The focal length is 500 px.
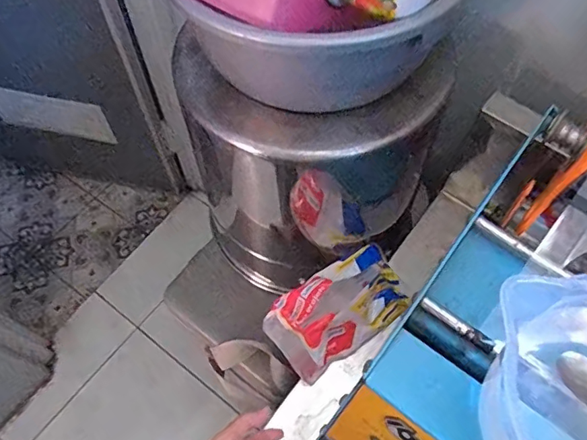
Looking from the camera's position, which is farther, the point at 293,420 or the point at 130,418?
the point at 130,418

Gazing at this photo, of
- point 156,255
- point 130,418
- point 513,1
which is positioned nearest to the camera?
point 513,1

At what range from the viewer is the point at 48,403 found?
124.9 centimetres

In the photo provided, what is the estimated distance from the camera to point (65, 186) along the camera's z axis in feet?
5.117

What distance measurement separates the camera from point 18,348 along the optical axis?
118.9 centimetres

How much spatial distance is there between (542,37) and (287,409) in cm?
53.8

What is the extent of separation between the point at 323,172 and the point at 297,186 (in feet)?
0.138

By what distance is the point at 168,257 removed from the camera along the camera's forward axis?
1.438 meters

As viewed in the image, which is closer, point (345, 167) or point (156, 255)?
point (345, 167)

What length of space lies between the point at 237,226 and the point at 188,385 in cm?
65.1

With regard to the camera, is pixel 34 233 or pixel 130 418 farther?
pixel 34 233

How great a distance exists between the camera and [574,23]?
578 mm

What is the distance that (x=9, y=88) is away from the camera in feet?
4.729

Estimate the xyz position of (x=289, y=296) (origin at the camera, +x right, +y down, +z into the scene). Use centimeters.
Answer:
(-0.5, 9.4, 61.7)

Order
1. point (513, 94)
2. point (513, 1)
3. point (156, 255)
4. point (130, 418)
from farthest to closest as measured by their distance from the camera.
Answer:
1. point (156, 255)
2. point (130, 418)
3. point (513, 94)
4. point (513, 1)

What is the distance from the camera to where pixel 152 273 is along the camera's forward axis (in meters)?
1.418

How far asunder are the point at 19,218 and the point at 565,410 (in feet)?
5.321

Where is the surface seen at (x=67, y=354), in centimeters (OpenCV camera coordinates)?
(-59.6, 35.6, 132.4)

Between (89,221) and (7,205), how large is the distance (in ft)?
0.889

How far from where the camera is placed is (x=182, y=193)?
1.568m

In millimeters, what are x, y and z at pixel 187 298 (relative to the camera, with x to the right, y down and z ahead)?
(-171, 127, 810)

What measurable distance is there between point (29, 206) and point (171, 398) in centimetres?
76.6

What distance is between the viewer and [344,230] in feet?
2.172
